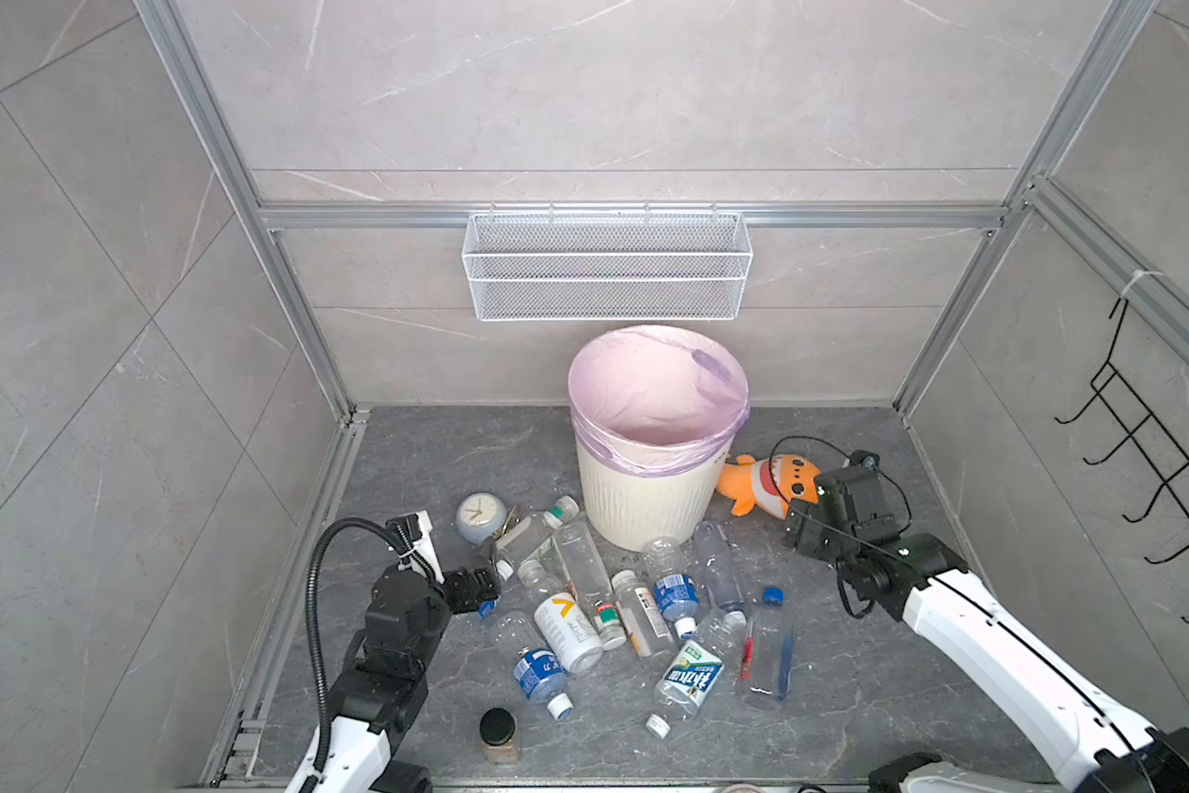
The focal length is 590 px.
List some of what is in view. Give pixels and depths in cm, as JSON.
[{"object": "cream ribbed waste bin", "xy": [623, 507], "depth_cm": 90.0}, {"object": "white wire mesh basket", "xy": [511, 275], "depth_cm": 95.2}, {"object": "brown jar black lid", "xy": [496, 727], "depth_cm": 73.8}, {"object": "pink plastic bin liner", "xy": [648, 401], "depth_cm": 102.9}, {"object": "tall clear green-cap bottle", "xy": [575, 545], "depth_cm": 101.4}]
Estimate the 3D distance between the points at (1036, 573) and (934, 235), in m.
0.57
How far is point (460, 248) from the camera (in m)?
0.86
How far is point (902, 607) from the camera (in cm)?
56.0
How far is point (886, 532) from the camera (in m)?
0.62
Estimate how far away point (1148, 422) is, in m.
0.72
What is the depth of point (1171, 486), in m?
0.70
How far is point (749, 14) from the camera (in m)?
0.74
